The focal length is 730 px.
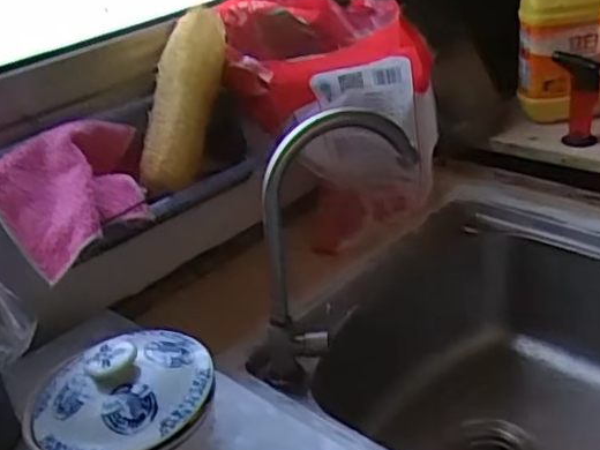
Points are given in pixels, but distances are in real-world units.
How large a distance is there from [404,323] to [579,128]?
364 mm

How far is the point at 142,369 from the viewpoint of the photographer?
1.765 ft

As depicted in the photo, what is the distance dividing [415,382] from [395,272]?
15.8 centimetres

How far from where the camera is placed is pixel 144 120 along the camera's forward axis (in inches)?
30.57

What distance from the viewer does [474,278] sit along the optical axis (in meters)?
1.014

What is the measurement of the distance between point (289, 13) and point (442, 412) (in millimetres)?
546

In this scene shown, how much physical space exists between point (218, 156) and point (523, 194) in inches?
17.81

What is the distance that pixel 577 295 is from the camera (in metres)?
1.001

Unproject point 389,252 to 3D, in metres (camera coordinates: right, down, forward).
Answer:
(0.116, 0.035, 0.950)

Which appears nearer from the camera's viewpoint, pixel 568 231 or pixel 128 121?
pixel 128 121

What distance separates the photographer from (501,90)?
1.185 m

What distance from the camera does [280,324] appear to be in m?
0.743

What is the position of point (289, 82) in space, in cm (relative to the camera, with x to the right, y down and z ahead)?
(-1.2, -15.9, 81.7)

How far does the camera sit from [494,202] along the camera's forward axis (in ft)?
3.373

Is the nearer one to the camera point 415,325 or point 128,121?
point 128,121

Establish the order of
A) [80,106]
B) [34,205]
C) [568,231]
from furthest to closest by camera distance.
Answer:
1. [568,231]
2. [80,106]
3. [34,205]

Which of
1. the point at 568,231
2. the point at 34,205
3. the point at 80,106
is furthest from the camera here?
the point at 568,231

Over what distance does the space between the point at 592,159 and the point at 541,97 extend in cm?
13.4

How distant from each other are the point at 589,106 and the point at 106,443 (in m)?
0.796

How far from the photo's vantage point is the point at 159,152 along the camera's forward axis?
726 millimetres

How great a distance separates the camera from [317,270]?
93.8cm

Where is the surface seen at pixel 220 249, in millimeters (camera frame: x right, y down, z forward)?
(-103, 32, 950)

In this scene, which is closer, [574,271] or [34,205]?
[34,205]
